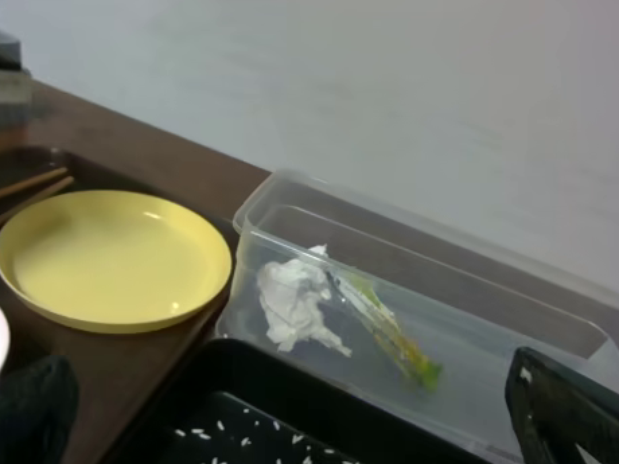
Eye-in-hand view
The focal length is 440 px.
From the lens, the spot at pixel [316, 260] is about 0.289m away.
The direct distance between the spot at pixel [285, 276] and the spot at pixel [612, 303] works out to 0.280m.
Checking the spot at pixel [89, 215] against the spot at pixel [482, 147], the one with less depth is the spot at pixel [89, 215].
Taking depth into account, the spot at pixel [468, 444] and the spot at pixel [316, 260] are 0.169m apart.
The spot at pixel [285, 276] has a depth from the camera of 0.302m.
